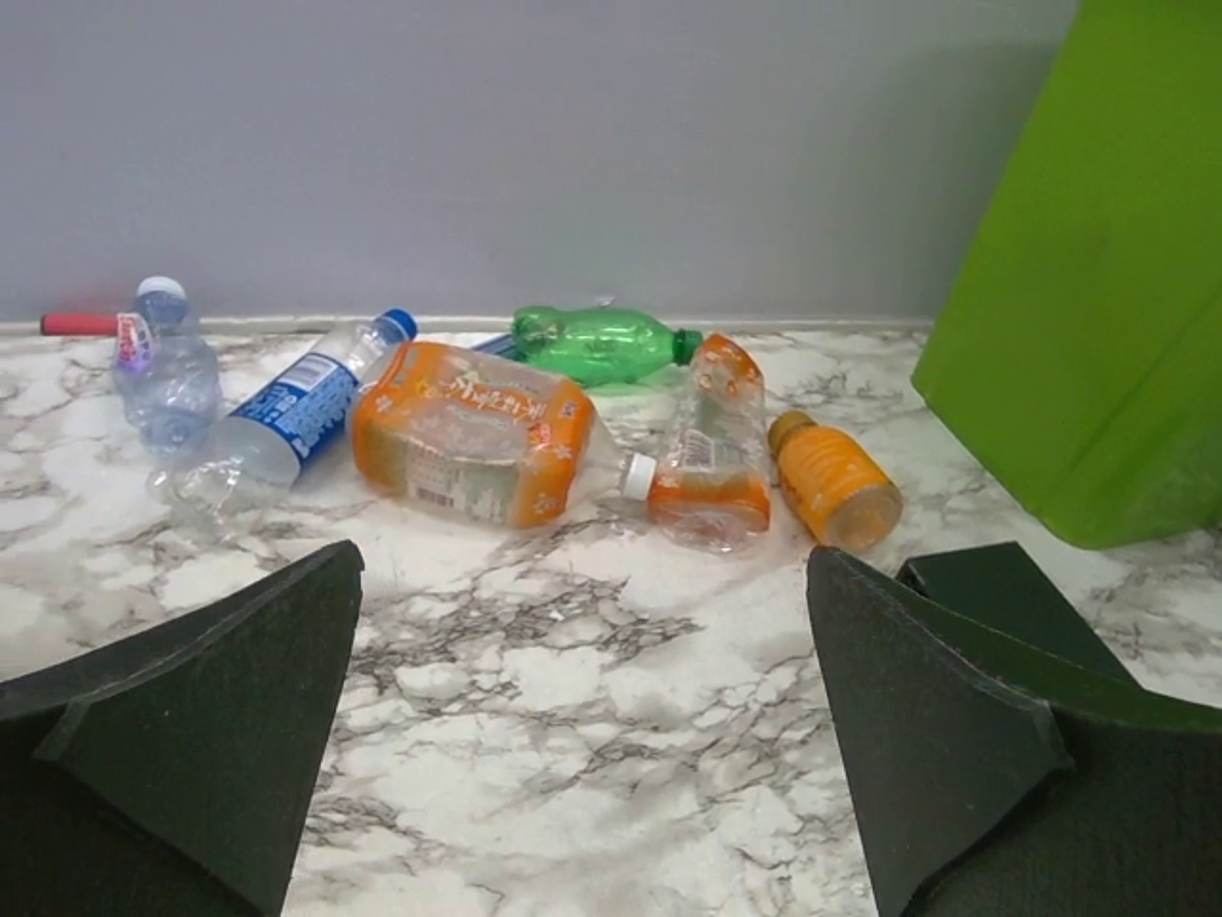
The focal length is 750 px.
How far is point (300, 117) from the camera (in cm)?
54.0
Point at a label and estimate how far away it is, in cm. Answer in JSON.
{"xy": [302, 402], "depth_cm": 48.0}
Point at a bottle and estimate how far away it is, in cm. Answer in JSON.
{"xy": [833, 486], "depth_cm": 50.5}
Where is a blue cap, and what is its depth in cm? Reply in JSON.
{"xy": [396, 316], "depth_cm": 58.2}
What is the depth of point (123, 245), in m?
0.569
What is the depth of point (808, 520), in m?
0.525
